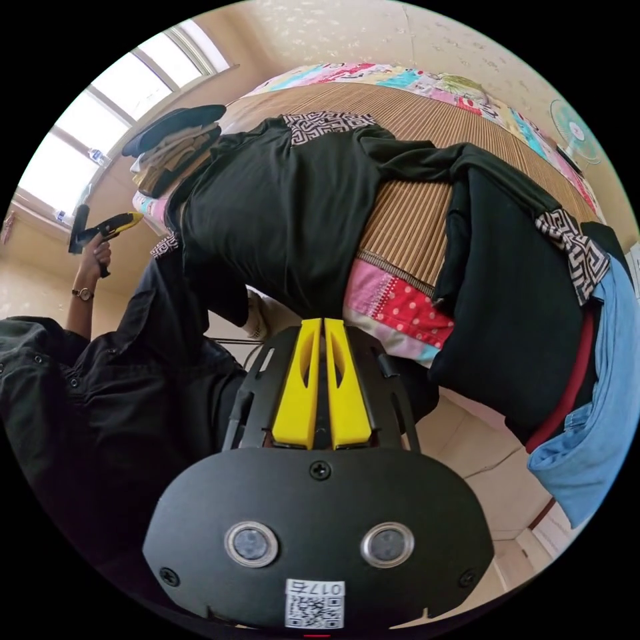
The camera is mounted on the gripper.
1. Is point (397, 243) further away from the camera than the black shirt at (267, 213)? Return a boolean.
false
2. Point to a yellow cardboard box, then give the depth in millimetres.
I can't tell, because I don't see any yellow cardboard box.
